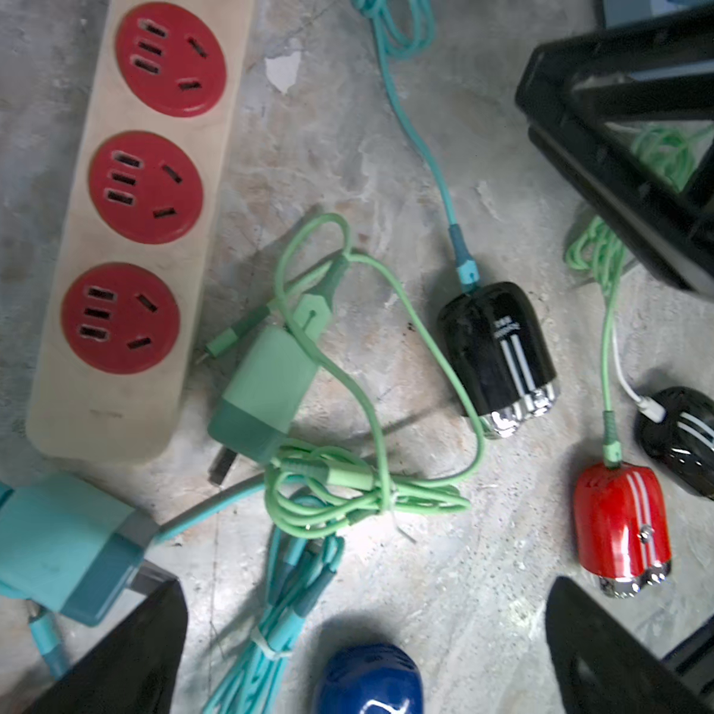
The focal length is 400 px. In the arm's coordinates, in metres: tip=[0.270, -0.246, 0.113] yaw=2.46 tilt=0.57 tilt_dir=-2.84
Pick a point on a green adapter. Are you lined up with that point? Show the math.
Green adapter: at (260, 400)
Spot straight below the gripper: (298, 483)
Offset right in the picture ≈ -0.017 m
Offset up in the picture ≈ 0.037 m
Picture right, in the arm's axes = (cos(yaw), sin(yaw)) = (cos(2.46), sin(2.46)) = (-0.777, 0.630)
Picture up, in the arm's axes = (-sin(yaw), cos(yaw)) = (-0.630, -0.777)
Move = offset right * picture right + offset up * picture up = -0.017 * (-0.777, 0.630) + 0.037 * (-0.630, -0.777) = (-0.010, -0.039) m
New position = tip + move = (0.270, -0.246) + (-0.010, -0.039) = (0.260, -0.285) m
Length of the move = sqrt((-0.010)^2 + (-0.039)^2) = 0.040 m
Lined up (within 0.02 m)? 0.040 >= 0.02, so no
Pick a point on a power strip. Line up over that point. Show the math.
Power strip: at (141, 216)
Spot straight below the gripper: (298, 483)
Offset right in the picture ≈ -0.060 m
Offset up in the picture ≈ 0.101 m
Picture right, in the arm's axes = (cos(yaw), sin(yaw)) = (cos(2.46), sin(2.46)) = (-0.777, 0.630)
Picture up, in the arm's axes = (-sin(yaw), cos(yaw)) = (-0.630, -0.777)
Move = offset right * picture right + offset up * picture up = -0.060 * (-0.777, 0.630) + 0.101 * (-0.630, -0.777) = (-0.017, -0.116) m
New position = tip + move = (0.270, -0.246) + (-0.017, -0.116) = (0.253, -0.362) m
Length of the move = sqrt((-0.017)^2 + (-0.116)^2) = 0.117 m
Already lined up (within 0.02 m)? 0.117 >= 0.02, so no
